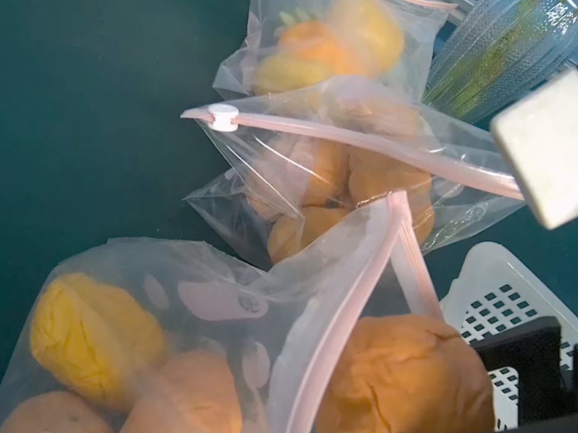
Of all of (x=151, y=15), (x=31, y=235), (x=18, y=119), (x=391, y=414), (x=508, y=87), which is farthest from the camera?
(x=508, y=87)

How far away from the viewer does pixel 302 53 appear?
0.34m

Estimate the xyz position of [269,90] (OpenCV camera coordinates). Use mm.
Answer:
(-16, -95, 346)

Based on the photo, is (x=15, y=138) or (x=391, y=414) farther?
(x=15, y=138)

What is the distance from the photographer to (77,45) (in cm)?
32.0

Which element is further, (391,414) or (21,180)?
(21,180)

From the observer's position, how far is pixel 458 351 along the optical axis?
122 mm

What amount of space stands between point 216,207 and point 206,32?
17.0 centimetres

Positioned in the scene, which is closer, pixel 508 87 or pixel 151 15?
pixel 151 15

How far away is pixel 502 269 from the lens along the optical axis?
1.057ft

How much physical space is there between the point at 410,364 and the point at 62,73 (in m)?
0.31

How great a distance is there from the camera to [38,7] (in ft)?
1.04

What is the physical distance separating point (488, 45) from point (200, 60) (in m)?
0.27

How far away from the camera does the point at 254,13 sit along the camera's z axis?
388mm

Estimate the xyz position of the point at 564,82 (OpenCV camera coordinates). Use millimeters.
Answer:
(61, -27, 92)

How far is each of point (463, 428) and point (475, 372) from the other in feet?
0.05

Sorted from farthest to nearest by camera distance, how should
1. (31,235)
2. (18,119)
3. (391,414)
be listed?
(18,119) > (31,235) > (391,414)

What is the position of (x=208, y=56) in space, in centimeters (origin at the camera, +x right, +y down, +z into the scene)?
(-7.2, -13.2, 37.8)

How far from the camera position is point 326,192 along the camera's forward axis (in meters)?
0.29

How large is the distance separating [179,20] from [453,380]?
0.36m

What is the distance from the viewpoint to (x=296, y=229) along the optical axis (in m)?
0.28

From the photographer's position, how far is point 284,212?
290 mm

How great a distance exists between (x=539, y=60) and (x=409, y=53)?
12.1cm
